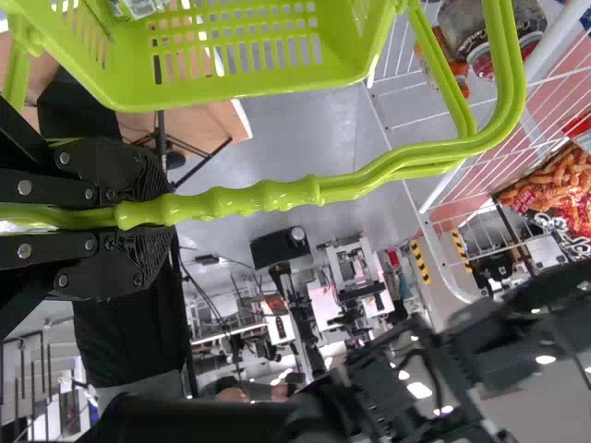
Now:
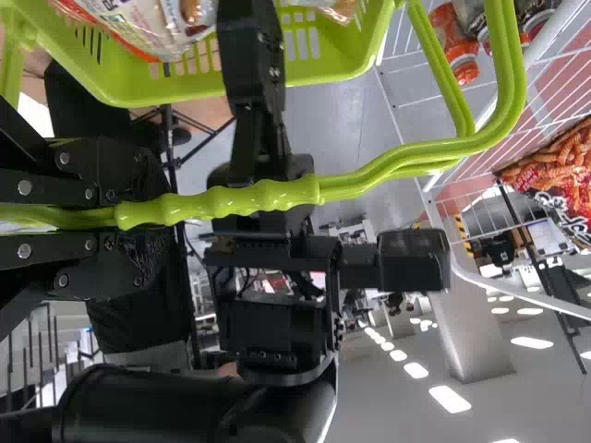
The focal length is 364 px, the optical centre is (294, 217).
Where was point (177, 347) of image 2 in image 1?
[171, 375]
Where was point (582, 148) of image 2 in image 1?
[576, 168]
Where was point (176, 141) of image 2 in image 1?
[171, 165]
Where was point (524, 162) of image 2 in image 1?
[520, 184]
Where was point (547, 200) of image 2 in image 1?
[546, 221]
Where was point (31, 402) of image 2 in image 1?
[23, 436]
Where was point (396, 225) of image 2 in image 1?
[393, 242]
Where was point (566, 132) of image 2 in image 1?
[559, 153]
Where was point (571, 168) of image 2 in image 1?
[567, 189]
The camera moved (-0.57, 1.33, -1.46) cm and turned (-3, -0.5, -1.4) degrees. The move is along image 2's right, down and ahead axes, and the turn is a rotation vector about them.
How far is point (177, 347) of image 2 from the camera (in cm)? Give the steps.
Match in image 1: (171, 375)
Lens distortion: small
Without the rotation = (171, 375) rotated by (3, 0.5, 1.4) degrees = (174, 350)
Shift in x = 174 - 177 = -3 px, too small to triangulate
Estimated depth ~ 119.9 cm
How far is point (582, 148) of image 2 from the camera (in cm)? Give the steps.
Match in image 1: (576, 168)
Lens distortion: small
Without the rotation = (576, 168) rotated by (3, 0.5, 1.4) degrees = (585, 155)
Shift in y = 155 - 148 = 7 px, too small to triangulate
Estimated depth ~ 48.5 cm
